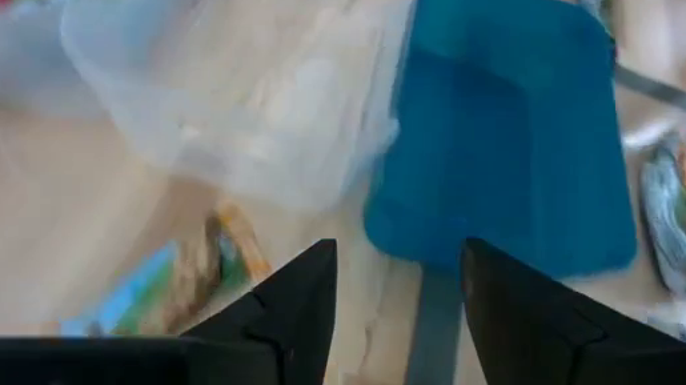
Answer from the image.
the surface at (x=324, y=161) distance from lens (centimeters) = 26.6
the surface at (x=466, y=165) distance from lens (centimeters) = 28.9
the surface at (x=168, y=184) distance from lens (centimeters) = 24.0
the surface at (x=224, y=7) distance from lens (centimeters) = 30.1
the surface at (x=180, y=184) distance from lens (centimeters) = 24.2
